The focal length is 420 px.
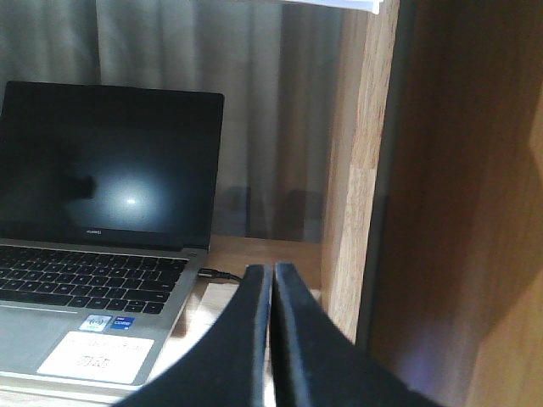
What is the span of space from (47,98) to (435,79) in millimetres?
529

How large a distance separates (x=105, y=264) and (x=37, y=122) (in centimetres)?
23.5

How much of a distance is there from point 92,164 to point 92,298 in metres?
0.208

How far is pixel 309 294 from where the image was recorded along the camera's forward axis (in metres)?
0.098

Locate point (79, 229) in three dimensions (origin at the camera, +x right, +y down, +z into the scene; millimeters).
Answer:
(-251, 50, 548)

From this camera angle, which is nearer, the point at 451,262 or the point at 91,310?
the point at 91,310

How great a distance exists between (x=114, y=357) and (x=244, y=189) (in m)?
0.377

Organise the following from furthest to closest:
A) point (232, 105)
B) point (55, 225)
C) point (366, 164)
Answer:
point (232, 105) > point (55, 225) > point (366, 164)

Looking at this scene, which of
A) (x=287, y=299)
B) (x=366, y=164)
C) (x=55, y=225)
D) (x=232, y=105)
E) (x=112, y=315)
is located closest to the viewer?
(x=287, y=299)

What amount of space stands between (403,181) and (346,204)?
0.410 metres

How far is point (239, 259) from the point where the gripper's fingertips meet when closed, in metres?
0.432

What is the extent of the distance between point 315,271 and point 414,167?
0.220 meters

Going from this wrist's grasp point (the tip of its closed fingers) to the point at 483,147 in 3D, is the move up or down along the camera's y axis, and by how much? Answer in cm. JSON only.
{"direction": "up", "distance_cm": 7.3}

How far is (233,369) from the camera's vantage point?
68 mm

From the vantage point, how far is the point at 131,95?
59.0 cm

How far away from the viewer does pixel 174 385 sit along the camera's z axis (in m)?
0.062

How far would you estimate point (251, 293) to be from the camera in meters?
0.097

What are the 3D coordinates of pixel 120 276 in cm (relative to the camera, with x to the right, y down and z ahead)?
(-17.0, 9.7, 47.1)

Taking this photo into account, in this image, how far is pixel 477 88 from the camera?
0.439 meters

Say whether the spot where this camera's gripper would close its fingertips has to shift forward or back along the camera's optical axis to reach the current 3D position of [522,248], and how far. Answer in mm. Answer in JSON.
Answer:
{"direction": "forward", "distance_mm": 226}

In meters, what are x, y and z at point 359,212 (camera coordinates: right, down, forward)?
(0.058, 0.015, 0.280)

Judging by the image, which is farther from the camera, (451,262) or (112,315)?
(451,262)

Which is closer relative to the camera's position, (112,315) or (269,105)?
(112,315)

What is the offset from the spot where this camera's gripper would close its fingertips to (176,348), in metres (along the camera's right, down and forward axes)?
(-0.086, 0.111, 0.257)

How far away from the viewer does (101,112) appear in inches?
22.89

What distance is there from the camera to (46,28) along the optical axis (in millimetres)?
653

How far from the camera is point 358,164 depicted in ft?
0.895
